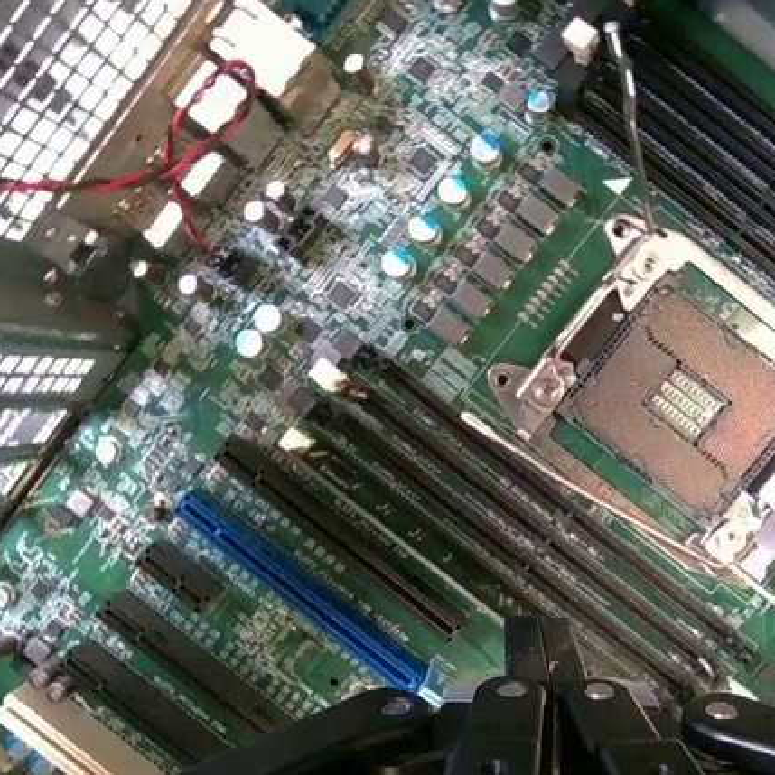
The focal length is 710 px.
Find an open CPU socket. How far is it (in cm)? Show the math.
Position in the image: (685, 383)
Opposite edges: (633, 467), (769, 298)
Size in pixels = sqrt((769 - 633)^2 + (467 - 298)^2) = 217 px
Actual size ≈ 6.4 cm
Depth = focal length * actual size / size in pixels = 710 * 6.4 / 217 = 20.9 cm
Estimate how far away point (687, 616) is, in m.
0.211
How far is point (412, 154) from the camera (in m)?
0.212
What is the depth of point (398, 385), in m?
0.210
